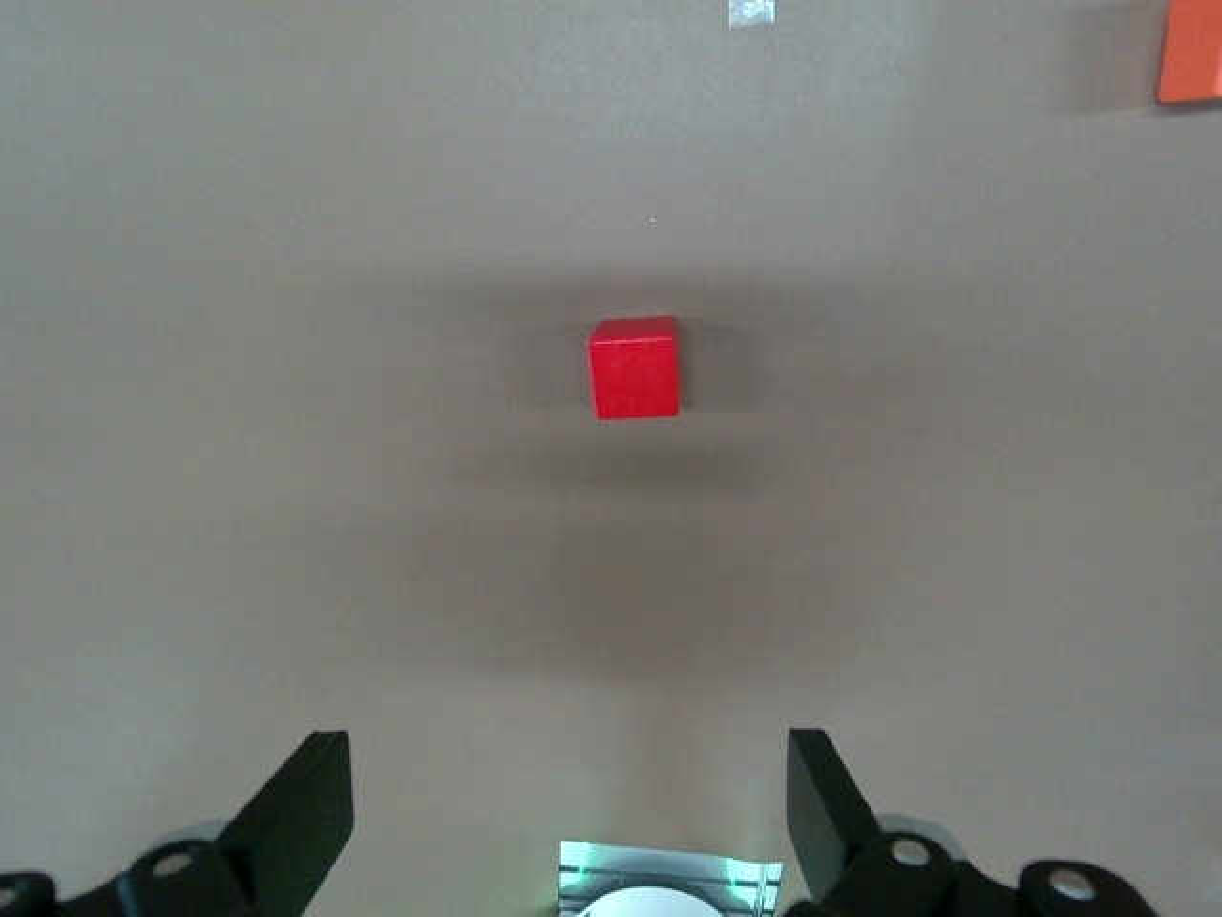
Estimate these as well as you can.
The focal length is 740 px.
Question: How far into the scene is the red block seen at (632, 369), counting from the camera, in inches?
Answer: 16.7 in

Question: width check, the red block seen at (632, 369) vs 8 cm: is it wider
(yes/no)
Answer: no

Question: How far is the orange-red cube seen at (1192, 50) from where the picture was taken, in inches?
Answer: 14.4 in

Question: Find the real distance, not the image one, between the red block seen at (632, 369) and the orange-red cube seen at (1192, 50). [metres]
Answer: 0.320 m

